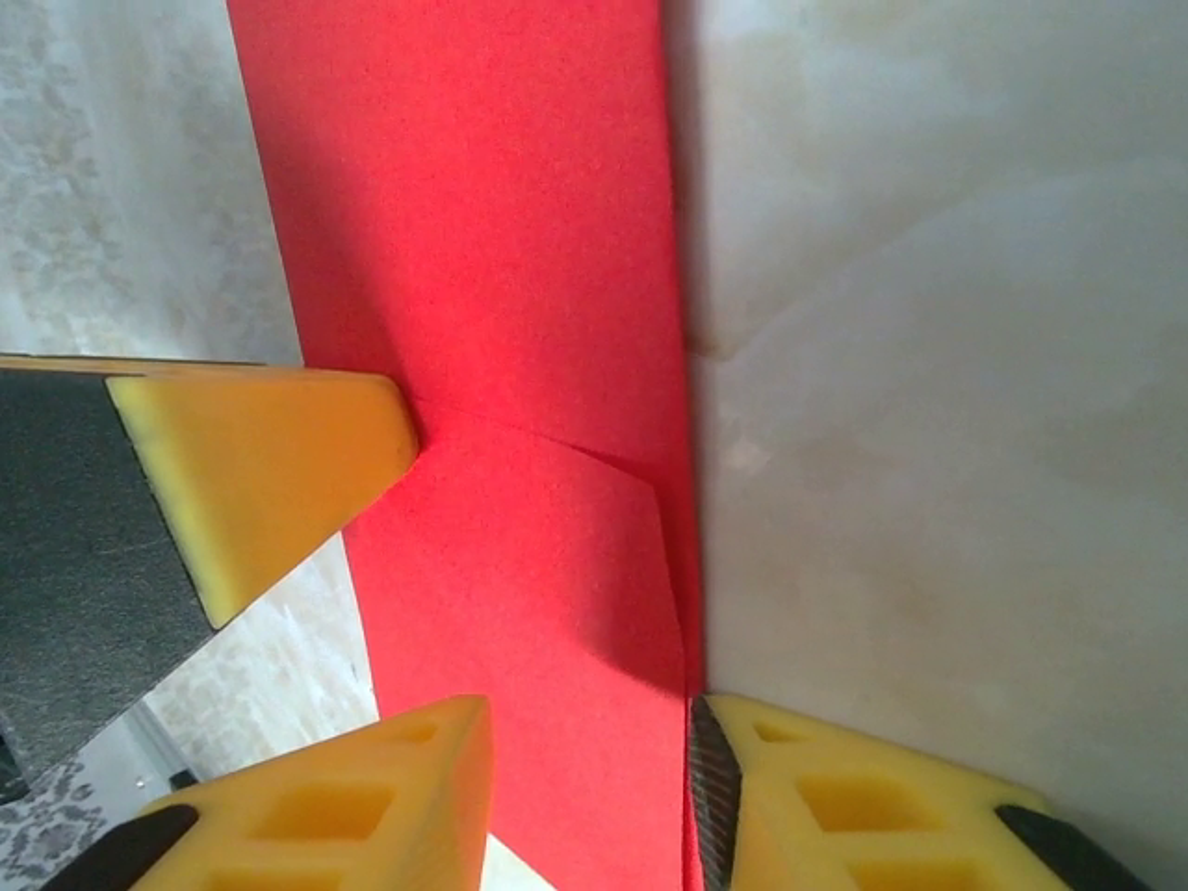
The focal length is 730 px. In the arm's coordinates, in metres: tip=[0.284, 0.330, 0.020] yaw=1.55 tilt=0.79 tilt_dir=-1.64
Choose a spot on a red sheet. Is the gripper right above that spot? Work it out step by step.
Red sheet: at (464, 153)
Going straight down, the gripper lands at: (647, 692)
Offset right in the picture ≈ -0.032 m
Offset up in the picture ≈ 0.068 m
Picture right, in the arm's axes = (cos(yaw), sin(yaw)) = (cos(1.55), sin(1.55)) = (0.021, 1.000)
Picture up, in the arm's axes = (-sin(yaw), cos(yaw)) = (-1.000, 0.021)
Move = offset right · picture right + offset up · picture up = -0.032 · (0.021, 1.000) + 0.068 · (-1.000, 0.021) = (-0.069, -0.031) m
New position = tip + move = (0.284, 0.330) + (-0.069, -0.031) = (0.215, 0.299) m
Length of the move = √((-0.069)² + (-0.031)²) = 0.076 m
Lined up (within 0.02 m)? 0.076 ≥ 0.02, so no
